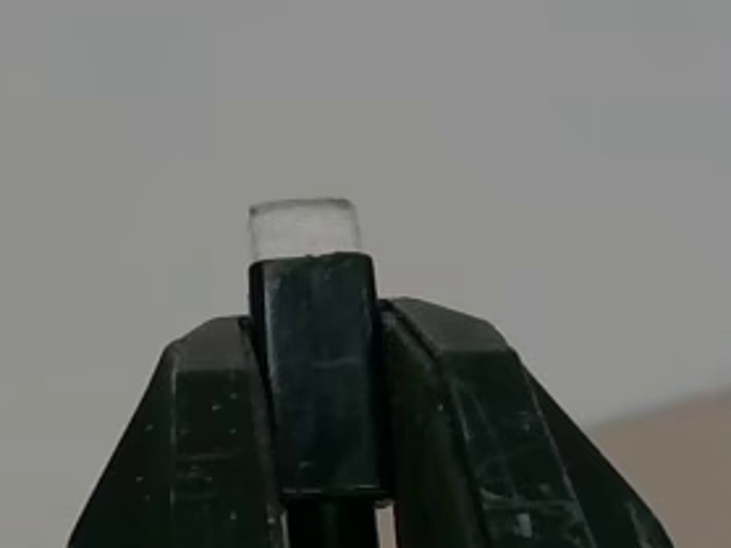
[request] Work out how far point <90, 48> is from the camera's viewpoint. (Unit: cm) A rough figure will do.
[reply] approximately 50 cm
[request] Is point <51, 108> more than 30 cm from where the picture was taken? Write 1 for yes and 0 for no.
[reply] 1
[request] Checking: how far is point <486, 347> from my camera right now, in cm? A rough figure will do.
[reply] approximately 9 cm
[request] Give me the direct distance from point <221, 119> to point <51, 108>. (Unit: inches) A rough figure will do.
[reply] approximately 3 in
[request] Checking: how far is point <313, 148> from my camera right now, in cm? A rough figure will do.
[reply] approximately 55 cm
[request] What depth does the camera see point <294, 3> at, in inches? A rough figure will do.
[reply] approximately 21 in
